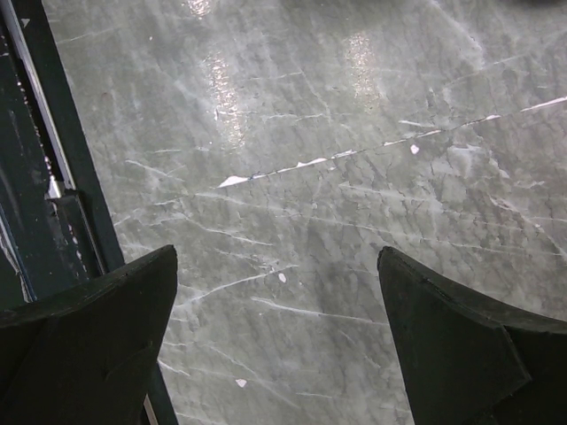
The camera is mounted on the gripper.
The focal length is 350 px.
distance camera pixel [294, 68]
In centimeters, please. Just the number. 25.7
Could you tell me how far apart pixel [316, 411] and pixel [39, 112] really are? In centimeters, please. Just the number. 35.1
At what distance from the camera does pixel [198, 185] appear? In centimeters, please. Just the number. 28.3
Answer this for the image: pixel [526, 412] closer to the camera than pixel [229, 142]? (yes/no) Yes
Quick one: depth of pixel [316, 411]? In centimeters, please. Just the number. 30.2
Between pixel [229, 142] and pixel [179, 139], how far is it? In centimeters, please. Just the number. 4.1
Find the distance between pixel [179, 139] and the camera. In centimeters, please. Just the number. 27.9
